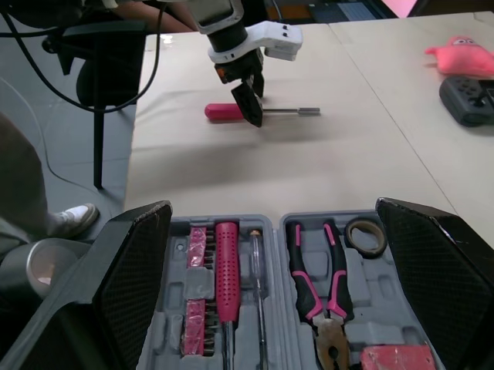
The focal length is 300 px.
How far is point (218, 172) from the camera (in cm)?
39.5
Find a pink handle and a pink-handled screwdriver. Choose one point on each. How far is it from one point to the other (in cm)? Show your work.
Pink handle: pixel (227, 230), depth ≈ 31.8 cm
Pink-handled screwdriver: pixel (218, 111), depth ≈ 44.4 cm
Offset across the image ≈ 15.8 cm
Depth offset = 44.4 − 31.8 = 12.6 cm
Distance = √(offset across the image² + depth offset²) = √(15.8² + 12.6²) = 20.2 cm
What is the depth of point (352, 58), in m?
0.59
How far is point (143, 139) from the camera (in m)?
0.44
